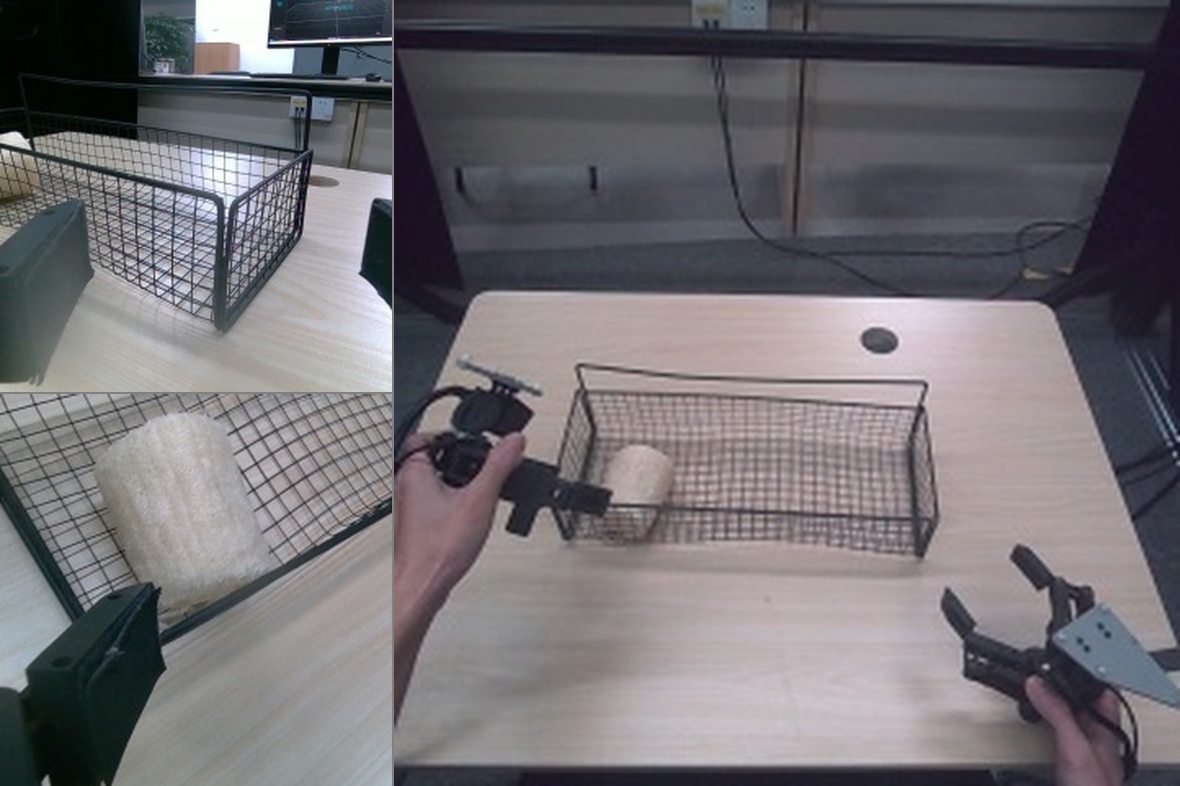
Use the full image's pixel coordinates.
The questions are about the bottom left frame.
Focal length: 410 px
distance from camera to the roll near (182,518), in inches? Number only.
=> 6.9
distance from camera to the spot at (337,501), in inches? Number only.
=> 10.3
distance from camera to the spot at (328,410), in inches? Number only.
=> 11.1
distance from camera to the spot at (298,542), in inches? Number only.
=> 9.9
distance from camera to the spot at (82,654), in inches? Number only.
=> 2.8
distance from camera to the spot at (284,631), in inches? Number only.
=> 9.3
